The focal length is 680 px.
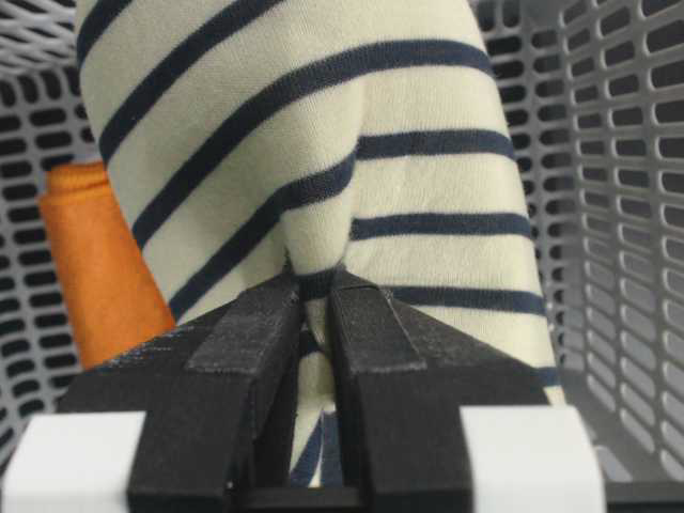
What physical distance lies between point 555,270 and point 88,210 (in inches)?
12.30

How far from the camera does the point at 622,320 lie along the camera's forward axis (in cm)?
40.3

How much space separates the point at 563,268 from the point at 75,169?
32.2 cm

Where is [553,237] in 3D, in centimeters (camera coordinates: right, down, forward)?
(15.2, -1.0, 46.2)

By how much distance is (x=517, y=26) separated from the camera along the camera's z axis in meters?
0.43

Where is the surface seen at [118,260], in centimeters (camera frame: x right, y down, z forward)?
(-12.1, 0.5, 38.9)

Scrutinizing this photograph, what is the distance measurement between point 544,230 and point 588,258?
0.118ft

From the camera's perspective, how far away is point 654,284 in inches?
14.05

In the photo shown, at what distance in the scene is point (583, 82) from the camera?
0.39 m

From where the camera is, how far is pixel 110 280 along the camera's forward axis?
0.39 m

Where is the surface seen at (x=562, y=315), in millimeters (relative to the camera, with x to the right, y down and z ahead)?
(166, 45, 483)

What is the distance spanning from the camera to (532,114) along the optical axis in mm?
443

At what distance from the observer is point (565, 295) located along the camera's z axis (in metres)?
0.47

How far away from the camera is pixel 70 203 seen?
37.2cm

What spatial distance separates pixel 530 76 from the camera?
1.422 ft
